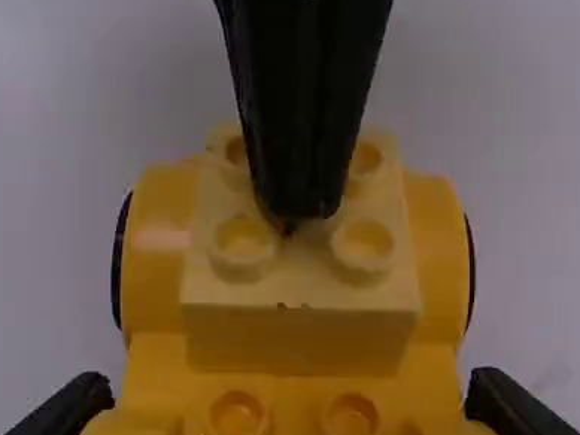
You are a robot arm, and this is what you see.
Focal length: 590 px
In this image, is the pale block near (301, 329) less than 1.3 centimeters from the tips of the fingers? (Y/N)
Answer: N
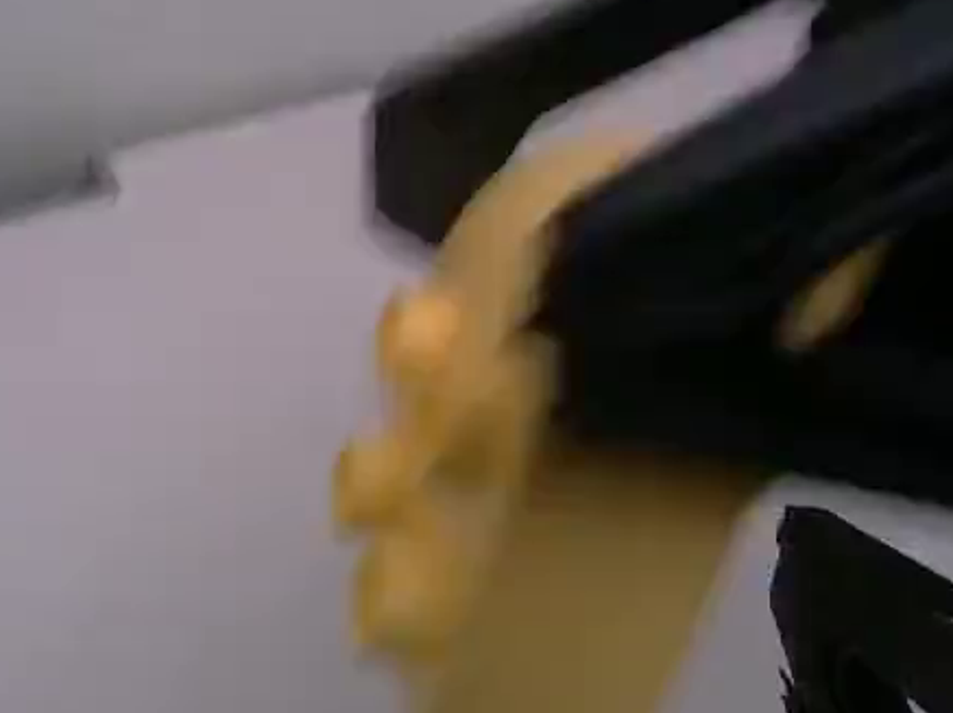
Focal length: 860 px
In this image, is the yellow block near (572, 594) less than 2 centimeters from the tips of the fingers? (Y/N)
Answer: N
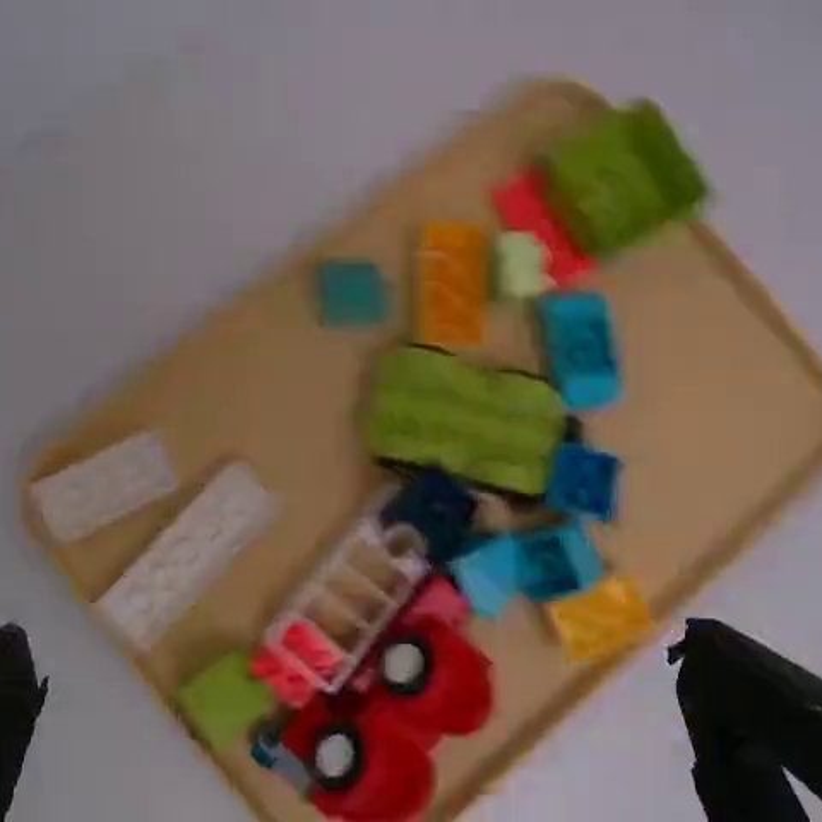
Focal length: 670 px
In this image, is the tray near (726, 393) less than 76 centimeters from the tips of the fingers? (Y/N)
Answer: Y
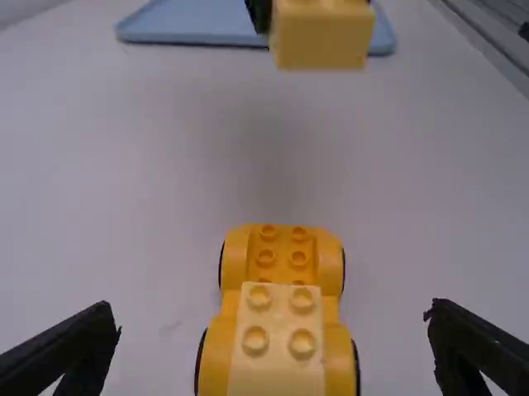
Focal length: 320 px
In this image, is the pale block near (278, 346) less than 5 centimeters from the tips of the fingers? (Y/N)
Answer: Y
